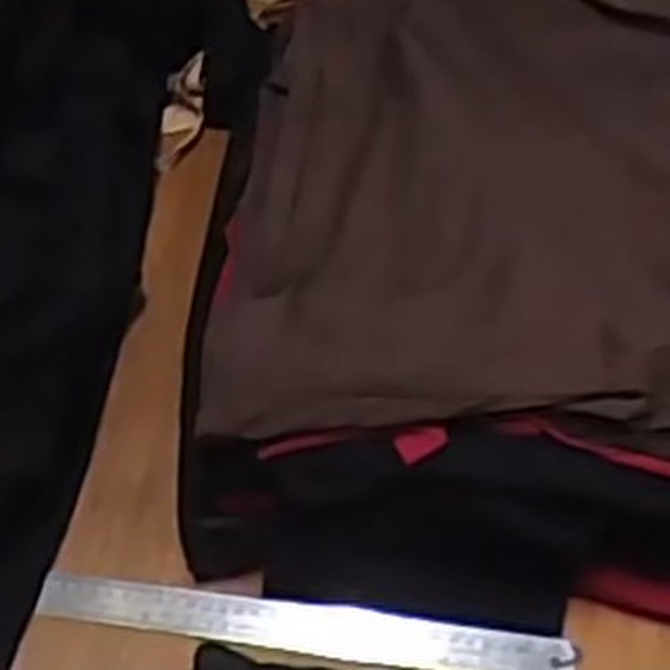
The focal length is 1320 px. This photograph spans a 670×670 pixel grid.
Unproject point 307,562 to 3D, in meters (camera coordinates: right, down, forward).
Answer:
(-0.017, 0.137, 0.798)

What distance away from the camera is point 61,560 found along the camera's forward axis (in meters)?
0.830

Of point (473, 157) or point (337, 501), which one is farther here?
point (473, 157)

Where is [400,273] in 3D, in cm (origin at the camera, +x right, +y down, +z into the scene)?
(4.1, -3.9, 84.2)

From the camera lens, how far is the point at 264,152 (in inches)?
36.71

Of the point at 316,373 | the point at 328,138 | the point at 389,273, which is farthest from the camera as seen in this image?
the point at 328,138

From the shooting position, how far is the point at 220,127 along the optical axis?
1075 mm

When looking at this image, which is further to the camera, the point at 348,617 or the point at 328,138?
the point at 328,138

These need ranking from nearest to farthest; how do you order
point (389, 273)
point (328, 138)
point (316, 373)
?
1. point (316, 373)
2. point (389, 273)
3. point (328, 138)

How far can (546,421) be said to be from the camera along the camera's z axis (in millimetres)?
743

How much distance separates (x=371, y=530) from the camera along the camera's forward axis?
77.7 centimetres

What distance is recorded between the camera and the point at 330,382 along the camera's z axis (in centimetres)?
75.4

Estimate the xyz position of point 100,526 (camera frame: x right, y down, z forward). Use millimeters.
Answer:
(-151, 123, 842)

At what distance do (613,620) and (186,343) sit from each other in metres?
0.345

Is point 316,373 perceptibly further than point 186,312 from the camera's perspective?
No

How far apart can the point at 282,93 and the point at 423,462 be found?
340mm

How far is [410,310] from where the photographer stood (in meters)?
0.814

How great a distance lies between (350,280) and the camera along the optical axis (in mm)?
838

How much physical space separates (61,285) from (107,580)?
19.6cm

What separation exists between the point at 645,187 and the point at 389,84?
194 mm

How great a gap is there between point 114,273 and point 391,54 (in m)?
0.258

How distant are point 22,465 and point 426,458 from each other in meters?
0.254

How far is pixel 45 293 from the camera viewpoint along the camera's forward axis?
842 mm
